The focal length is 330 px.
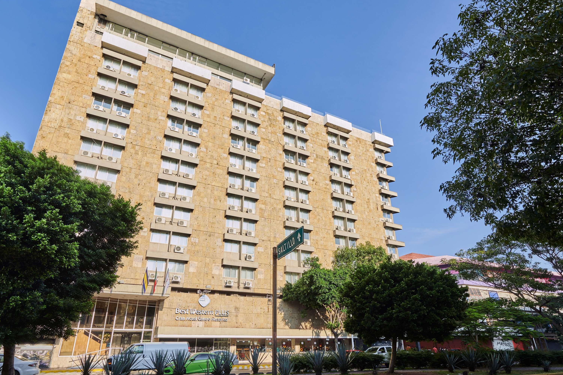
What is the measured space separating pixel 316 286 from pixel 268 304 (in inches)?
237

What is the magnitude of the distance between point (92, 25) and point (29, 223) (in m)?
36.7

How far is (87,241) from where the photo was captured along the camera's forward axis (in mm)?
13345

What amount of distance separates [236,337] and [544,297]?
32381mm

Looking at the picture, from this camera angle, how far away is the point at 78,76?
33572 millimetres

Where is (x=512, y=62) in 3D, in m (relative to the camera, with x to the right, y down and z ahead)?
(6.37, -3.46, 9.93)

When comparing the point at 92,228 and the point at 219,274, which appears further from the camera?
the point at 219,274

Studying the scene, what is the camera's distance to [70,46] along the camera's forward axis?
34570 millimetres

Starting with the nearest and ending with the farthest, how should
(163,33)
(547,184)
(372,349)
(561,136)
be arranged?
(561,136), (547,184), (372,349), (163,33)

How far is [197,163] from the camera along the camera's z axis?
36.9 m

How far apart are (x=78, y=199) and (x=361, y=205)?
136 feet

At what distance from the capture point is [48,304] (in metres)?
11.2

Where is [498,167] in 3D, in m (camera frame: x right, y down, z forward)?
(5.93, -0.52, 9.67)

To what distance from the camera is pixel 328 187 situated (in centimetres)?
4655

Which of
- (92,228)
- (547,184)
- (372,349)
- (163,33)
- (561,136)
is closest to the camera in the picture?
(561,136)

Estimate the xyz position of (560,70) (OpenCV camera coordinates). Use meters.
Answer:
(6.37, -2.66, 8.28)

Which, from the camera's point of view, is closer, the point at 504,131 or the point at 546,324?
the point at 504,131

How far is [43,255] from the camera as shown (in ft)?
34.9

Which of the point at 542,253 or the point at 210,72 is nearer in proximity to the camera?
the point at 542,253

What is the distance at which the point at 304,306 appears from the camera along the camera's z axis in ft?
120

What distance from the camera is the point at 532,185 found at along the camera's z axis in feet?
30.8

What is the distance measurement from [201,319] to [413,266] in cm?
2064

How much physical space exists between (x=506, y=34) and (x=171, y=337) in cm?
3054
